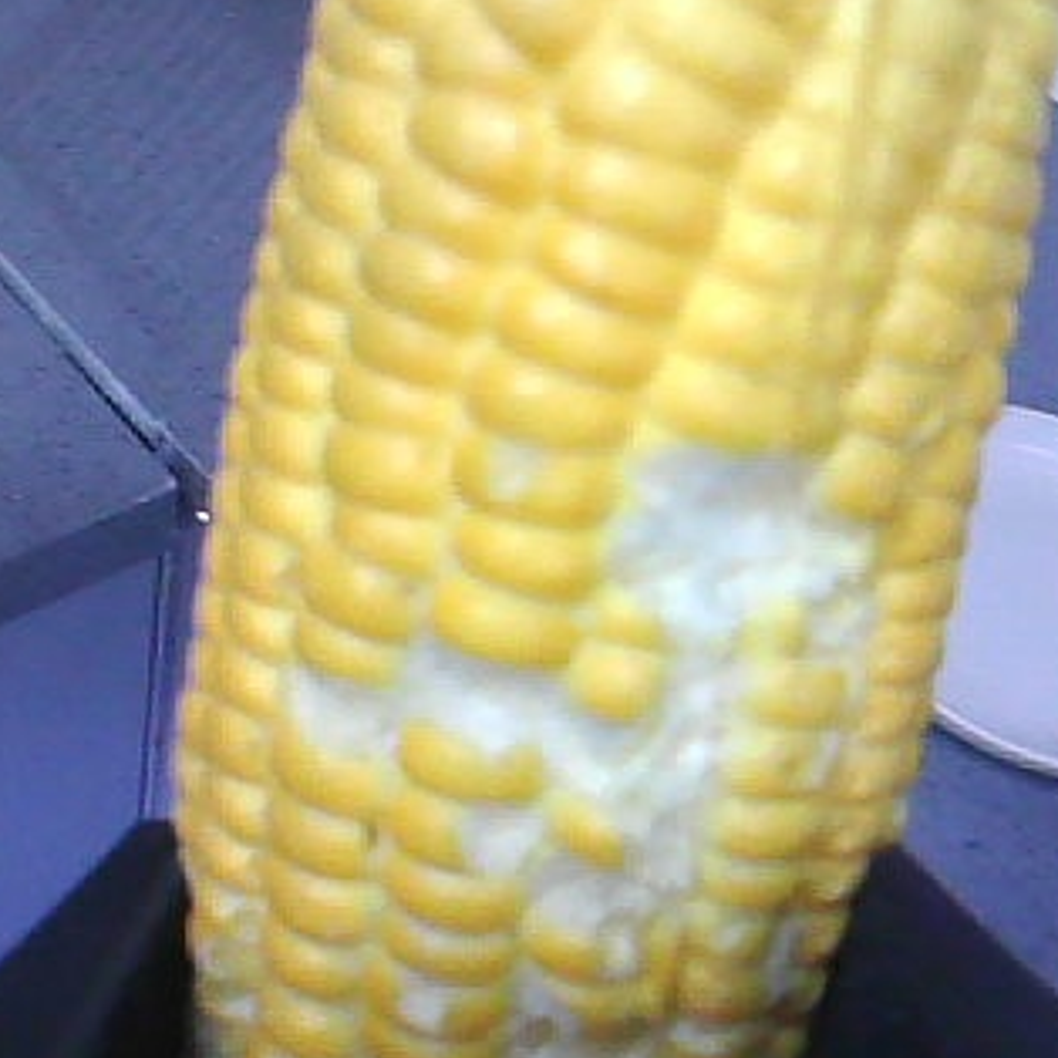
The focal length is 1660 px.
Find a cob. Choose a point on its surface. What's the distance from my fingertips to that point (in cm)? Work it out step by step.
Where the fingertips would meet: at (525, 939), depth ≈ 12.0 cm
Cob: at (638, 271), depth ≈ 8.2 cm
Forward = object depth − fingertip depth = 8.2 − 12.0 = -3.8 cm
Right of the fingertips ≈ 0.6 cm
Down from the fingertips ≈ -4.3 cm
Total distance = √(forward² + right² + down²) = √((-3.8)² + 0.6² + (-4.3)²) = 5.8 cm
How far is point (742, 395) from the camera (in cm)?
8.4
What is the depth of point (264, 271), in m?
0.094
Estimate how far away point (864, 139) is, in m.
0.082
